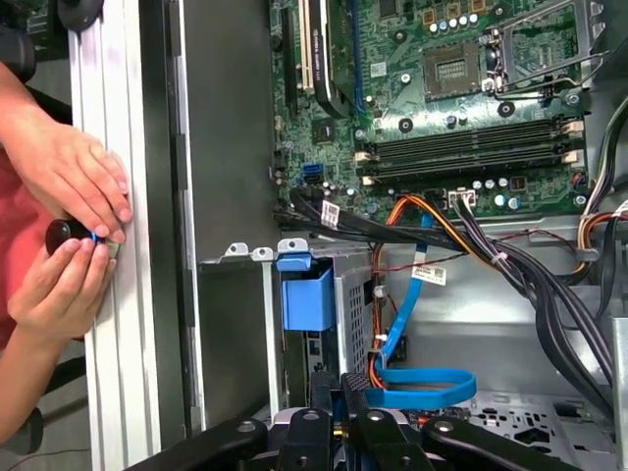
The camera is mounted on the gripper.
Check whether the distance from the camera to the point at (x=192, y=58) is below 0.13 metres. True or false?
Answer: False.
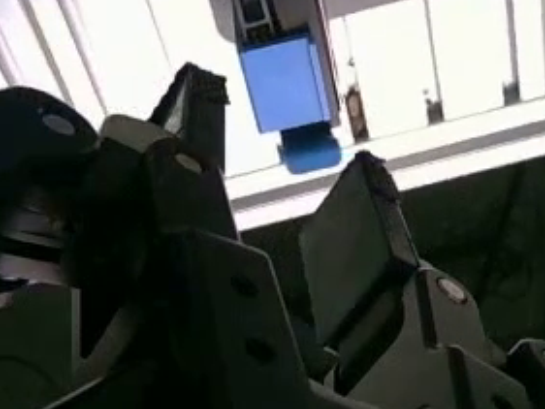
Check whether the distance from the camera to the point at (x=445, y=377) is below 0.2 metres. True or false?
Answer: True.
